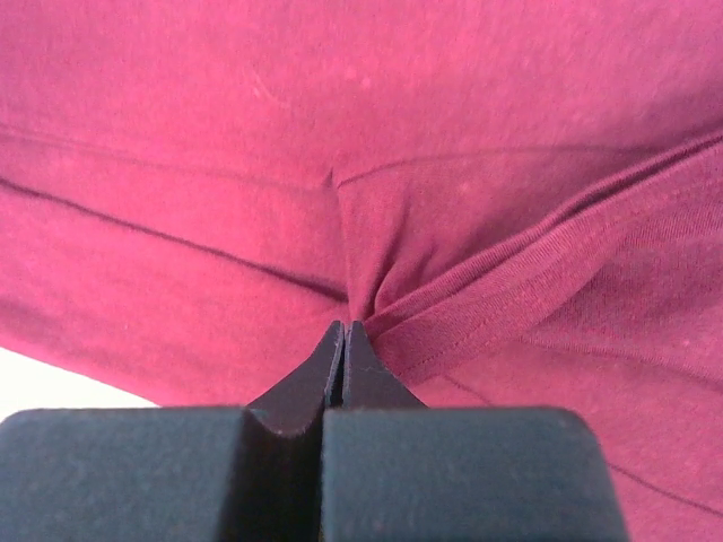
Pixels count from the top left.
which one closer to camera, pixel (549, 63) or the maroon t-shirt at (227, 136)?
pixel (549, 63)
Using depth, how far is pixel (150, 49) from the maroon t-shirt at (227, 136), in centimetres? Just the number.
4.7
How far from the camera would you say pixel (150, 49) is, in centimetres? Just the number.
17.7
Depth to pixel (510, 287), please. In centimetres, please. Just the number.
14.2
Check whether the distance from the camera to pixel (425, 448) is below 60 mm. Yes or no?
Yes
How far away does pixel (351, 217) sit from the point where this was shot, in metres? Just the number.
0.165
